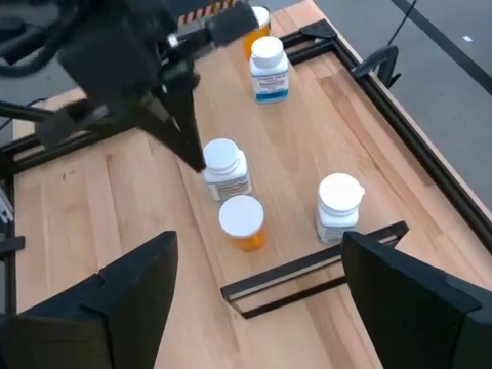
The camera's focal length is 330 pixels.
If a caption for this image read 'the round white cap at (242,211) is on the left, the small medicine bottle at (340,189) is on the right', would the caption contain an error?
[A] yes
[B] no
[B] no
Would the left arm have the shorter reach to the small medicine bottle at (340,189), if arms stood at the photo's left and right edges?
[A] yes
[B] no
[B] no
